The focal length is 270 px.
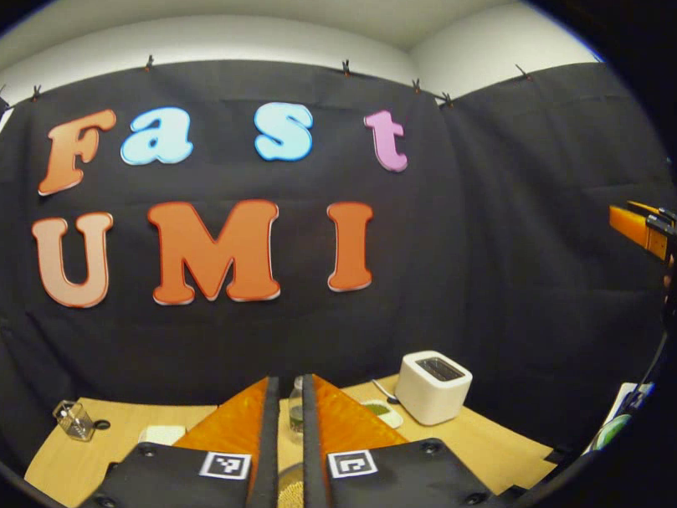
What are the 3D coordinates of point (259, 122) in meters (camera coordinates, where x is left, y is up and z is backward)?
(0.205, 0.430, -0.646)

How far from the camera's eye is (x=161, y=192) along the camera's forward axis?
53.1cm

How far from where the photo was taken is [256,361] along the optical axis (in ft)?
2.08

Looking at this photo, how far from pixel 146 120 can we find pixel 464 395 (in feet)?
3.84

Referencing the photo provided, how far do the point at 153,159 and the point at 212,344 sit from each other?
22.78 inches

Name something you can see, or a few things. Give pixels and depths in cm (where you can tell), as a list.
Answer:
- small bottle (296, 407)
- wooden counter (494, 448)
- pot (290, 502)
- white toaster (433, 386): 52.1 cm
- small glass jar (72, 420)

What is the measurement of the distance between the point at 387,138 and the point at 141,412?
123.3 cm

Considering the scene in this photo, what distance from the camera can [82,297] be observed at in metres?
0.44

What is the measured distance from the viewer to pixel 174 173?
543 millimetres

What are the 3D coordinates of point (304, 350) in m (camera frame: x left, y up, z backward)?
(0.087, -0.304, -0.689)

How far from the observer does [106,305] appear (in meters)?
0.47

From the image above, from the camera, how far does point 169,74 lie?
0.53 meters

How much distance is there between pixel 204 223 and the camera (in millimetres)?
581

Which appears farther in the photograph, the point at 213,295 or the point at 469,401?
the point at 469,401

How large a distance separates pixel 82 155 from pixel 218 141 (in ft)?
1.38

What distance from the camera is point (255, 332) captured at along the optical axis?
63.2 cm

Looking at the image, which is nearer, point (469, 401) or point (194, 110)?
point (194, 110)
